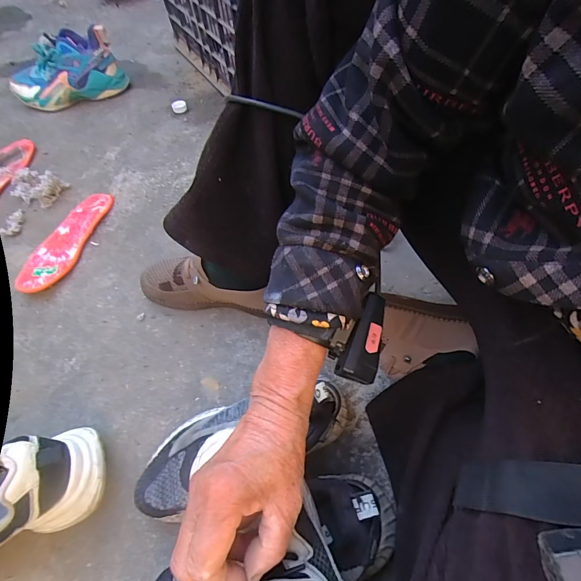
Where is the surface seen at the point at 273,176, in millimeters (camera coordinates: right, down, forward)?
(-16, -108, 345)

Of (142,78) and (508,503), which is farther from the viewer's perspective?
(142,78)

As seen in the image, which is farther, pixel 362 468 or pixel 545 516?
pixel 362 468

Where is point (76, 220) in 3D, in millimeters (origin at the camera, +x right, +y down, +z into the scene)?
(-355, -117, 602)

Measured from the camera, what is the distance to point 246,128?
0.315 m

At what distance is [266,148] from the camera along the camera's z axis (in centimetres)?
32.6

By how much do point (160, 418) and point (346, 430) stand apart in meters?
0.222

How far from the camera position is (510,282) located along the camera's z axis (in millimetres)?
212

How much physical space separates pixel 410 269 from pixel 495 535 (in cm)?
35.5

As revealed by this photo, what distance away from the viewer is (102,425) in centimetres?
43.2

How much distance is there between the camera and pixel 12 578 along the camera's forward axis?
1.179 feet

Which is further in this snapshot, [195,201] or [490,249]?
[195,201]

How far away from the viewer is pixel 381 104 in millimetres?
209

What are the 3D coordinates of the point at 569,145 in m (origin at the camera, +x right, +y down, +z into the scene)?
(0.120, -0.062, 0.155)

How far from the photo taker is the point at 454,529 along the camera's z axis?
0.851 feet

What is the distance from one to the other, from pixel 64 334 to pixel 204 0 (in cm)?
62.0

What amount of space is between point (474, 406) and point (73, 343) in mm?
492

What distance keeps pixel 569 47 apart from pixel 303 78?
18.2cm

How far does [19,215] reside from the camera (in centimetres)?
62.3

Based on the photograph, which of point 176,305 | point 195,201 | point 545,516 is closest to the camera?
point 545,516

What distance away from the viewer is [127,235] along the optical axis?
59.4cm

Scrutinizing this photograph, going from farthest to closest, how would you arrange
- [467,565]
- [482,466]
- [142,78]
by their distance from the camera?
[142,78] → [482,466] → [467,565]
